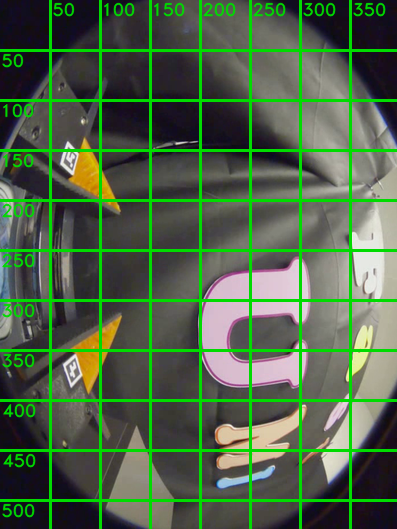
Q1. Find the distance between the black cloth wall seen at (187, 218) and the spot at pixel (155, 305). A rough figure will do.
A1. About 204 millimetres, straight-line.

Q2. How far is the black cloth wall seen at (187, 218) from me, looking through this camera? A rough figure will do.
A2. I'd estimate 397 millimetres.

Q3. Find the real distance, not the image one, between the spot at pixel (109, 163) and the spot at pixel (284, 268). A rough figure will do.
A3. ~492 millimetres

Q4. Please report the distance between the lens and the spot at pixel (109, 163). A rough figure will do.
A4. Roughly 311 millimetres from the viewpoint.

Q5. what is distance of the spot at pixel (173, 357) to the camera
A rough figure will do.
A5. 378 millimetres, roughly.

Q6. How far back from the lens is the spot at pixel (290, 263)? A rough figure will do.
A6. Roughly 380 millimetres.

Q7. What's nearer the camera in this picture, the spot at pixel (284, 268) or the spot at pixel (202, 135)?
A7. The spot at pixel (202, 135) is in front.

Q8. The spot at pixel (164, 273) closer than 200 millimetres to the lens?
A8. No

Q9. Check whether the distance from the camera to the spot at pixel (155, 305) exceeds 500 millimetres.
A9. No

